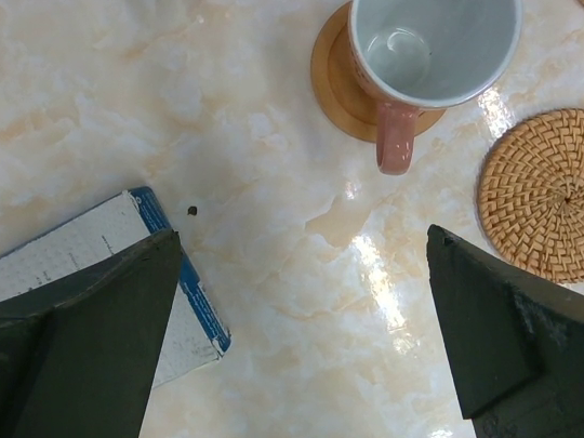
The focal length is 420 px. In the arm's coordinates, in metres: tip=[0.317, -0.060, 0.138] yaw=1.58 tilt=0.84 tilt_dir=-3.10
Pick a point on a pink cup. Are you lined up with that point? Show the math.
Pink cup: at (436, 16)
Spot straight below the gripper: (312, 209)
Offset right in the picture ≈ 0.066 m
Offset up in the picture ≈ 0.102 m
Picture right, in the arm's axes = (cos(yaw), sin(yaw)) = (cos(1.58), sin(1.58)) = (-0.009, 1.000)
Picture up, in the arm's axes = (-sin(yaw), cos(yaw)) = (-1.000, -0.009)
Move = offset right · picture right + offset up · picture up = 0.066 · (-0.009, 1.000) + 0.102 · (-1.000, -0.009) = (-0.103, 0.065) m
New position = tip + move = (0.317, -0.060) + (-0.103, 0.065) = (0.214, 0.005) m
Distance to move = √((-0.103)² + 0.065²) = 0.122 m
Lined up (within 0.02 m)? 0.122 ≥ 0.02, so no
